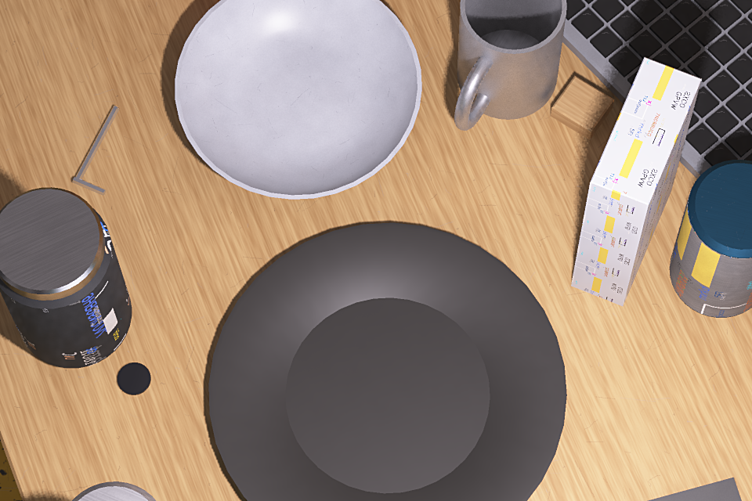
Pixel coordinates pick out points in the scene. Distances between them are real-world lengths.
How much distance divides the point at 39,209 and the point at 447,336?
11.46 inches

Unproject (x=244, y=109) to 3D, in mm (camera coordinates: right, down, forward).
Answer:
(-90, -97, 1668)

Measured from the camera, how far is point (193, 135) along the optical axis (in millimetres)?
1634

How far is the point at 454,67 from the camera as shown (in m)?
1.681

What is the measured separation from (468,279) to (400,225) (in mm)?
58

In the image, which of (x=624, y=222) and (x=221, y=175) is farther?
(x=221, y=175)

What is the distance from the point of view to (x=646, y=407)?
5.229 ft

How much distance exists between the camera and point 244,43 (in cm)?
167.9

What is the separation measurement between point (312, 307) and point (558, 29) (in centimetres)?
24.5

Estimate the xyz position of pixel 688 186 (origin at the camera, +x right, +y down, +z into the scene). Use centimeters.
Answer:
(21.2, -4.3, 164.8)

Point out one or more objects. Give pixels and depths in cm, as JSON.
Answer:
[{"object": "mug", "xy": [504, 70], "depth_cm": 159.4}, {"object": "jar", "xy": [62, 278], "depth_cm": 147.6}]

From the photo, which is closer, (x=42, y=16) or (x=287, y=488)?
(x=287, y=488)

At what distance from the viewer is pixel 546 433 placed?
1.575m

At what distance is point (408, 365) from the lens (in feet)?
5.255

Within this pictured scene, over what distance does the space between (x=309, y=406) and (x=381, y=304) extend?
0.086 m

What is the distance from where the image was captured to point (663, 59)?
1.663 metres

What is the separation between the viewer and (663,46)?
167.0 centimetres
